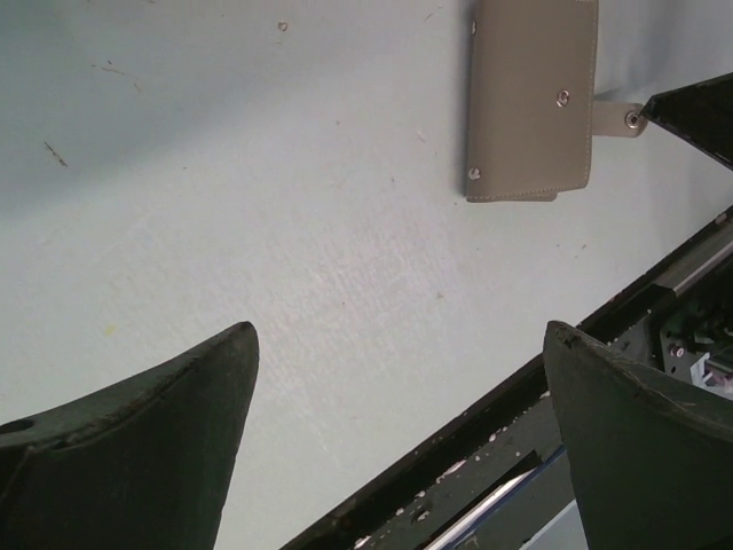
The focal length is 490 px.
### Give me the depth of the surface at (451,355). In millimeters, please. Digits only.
307

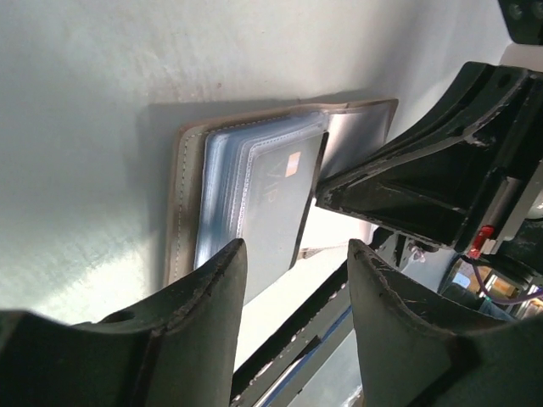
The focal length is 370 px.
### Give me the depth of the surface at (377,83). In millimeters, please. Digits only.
211

